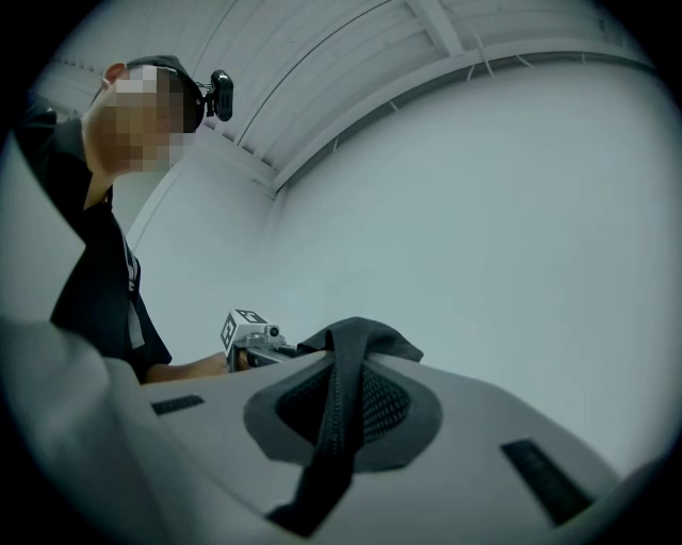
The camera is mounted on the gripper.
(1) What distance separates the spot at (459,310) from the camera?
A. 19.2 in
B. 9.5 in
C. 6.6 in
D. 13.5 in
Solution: D. 13.5 in
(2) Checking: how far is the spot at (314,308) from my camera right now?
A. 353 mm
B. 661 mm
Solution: B. 661 mm
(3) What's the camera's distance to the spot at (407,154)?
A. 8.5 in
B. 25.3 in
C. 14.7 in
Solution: B. 25.3 in
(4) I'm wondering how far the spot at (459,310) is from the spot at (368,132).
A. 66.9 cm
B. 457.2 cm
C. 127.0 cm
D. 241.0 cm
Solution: C. 127.0 cm
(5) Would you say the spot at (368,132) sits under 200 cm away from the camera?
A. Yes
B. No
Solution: A. Yes
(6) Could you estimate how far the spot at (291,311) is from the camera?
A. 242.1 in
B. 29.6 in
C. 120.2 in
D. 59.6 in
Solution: B. 29.6 in
